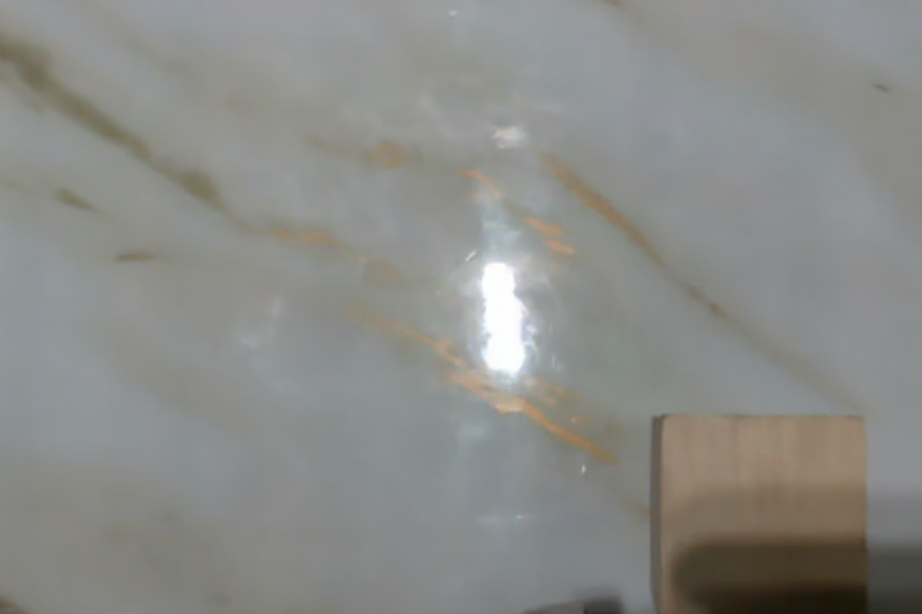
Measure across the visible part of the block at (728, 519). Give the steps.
Real size: about 5.0 cm
Edge pixels: (652, 519), (865, 521)
Size in pixels = sqrt((865 - 652)^2 + (521 - 519)^2) = 213 px
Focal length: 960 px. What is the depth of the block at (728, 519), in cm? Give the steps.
Depth = focal length * real size / size in pixels = 960 * 5.0 / 213 = 22.5 cm
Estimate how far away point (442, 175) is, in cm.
28.0
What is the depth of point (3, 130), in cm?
27.9
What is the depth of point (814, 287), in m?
0.279
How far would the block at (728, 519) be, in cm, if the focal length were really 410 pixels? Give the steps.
Depth = focal length * real size / size in pixels = 410 * 5.0 / 213 = 9.6 cm
